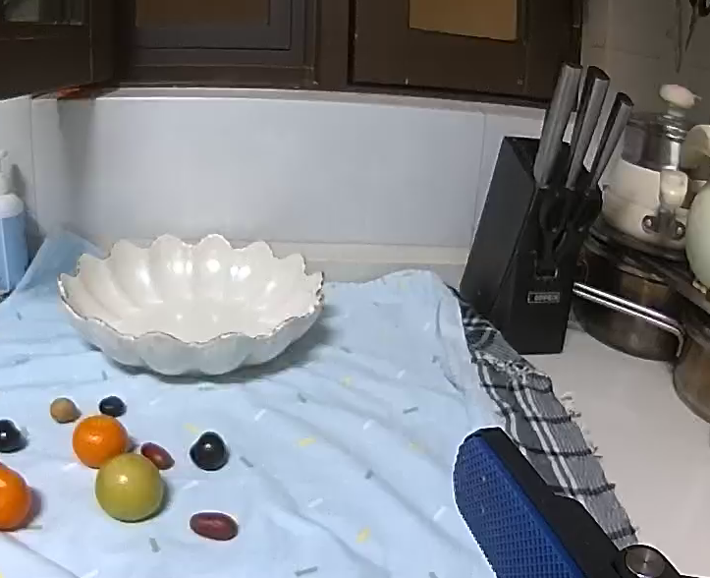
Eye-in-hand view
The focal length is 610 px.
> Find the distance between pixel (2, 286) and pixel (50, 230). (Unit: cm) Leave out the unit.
10.5
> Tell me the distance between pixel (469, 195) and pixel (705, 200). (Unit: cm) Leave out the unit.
34.7
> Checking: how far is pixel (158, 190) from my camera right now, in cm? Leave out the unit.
74.0
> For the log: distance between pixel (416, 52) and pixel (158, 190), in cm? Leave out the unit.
40.1
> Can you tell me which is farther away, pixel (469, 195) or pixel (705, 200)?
pixel (469, 195)
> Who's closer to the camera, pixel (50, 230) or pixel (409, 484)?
pixel (409, 484)
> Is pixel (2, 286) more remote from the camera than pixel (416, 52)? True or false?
False
